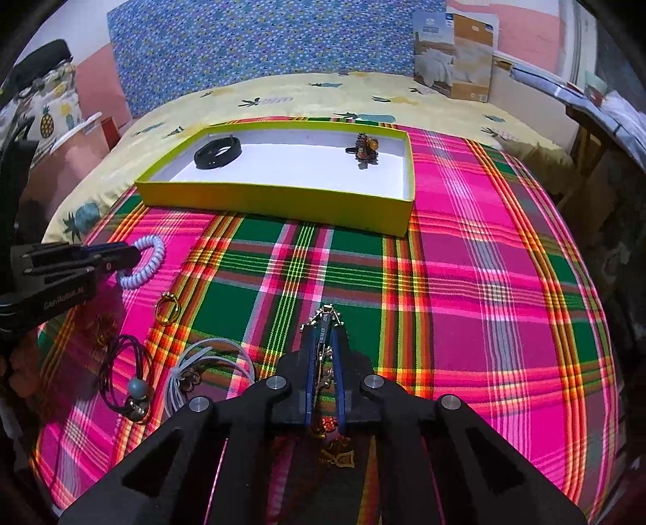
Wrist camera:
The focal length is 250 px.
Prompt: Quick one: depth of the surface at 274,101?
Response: That's 28.6in.

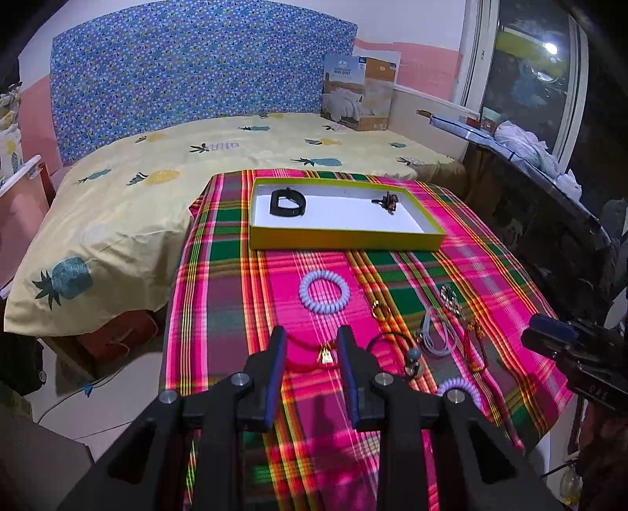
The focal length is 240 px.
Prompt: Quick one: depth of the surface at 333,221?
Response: That's 13.9in.

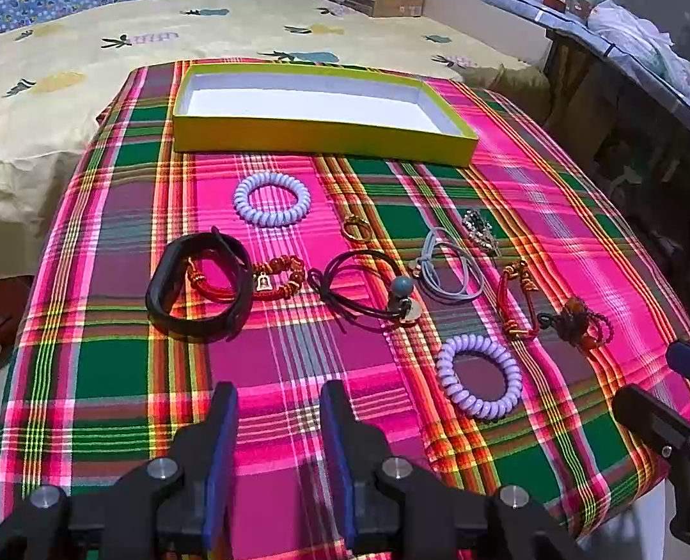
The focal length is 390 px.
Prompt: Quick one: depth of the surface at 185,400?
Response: That's 6.5in.

